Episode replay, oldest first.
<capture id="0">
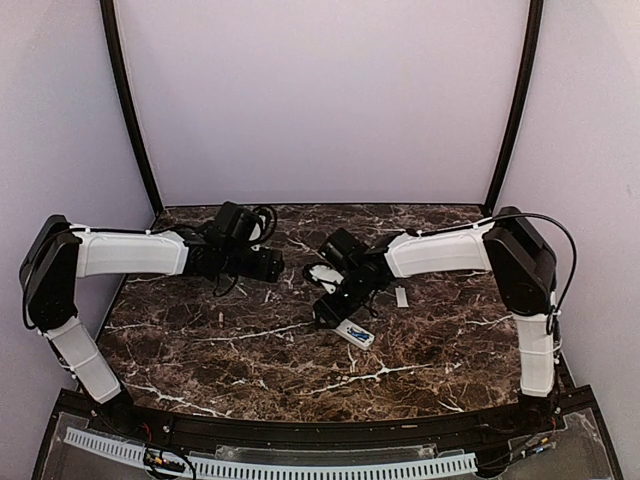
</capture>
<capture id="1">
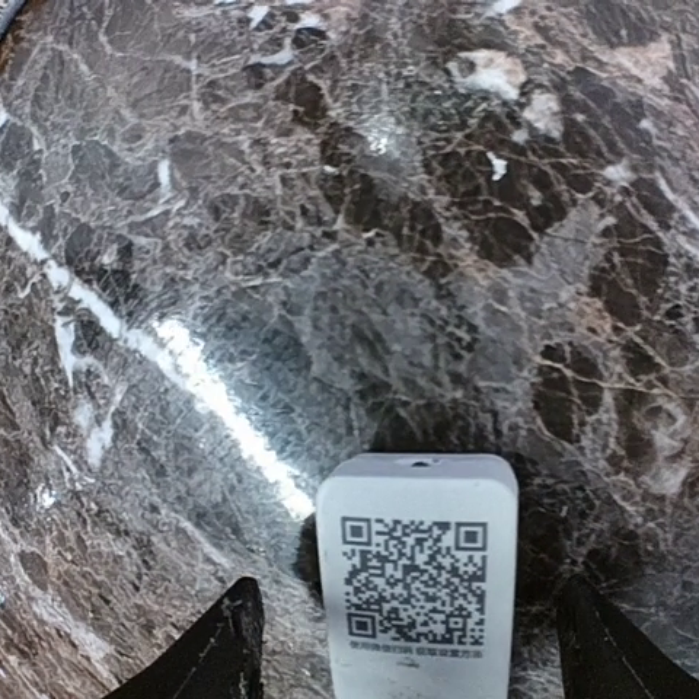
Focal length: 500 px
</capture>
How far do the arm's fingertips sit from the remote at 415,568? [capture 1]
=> It measures 0.02m.
